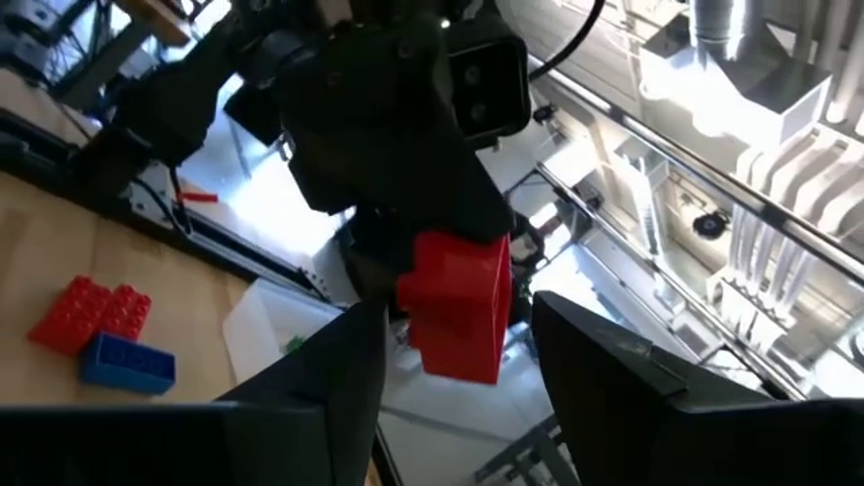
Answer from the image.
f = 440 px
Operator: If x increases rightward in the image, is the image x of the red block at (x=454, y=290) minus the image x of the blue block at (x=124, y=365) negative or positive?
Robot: positive
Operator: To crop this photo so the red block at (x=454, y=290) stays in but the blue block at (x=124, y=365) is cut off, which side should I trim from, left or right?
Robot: left
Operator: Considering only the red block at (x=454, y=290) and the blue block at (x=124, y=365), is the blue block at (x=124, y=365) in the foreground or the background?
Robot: the background
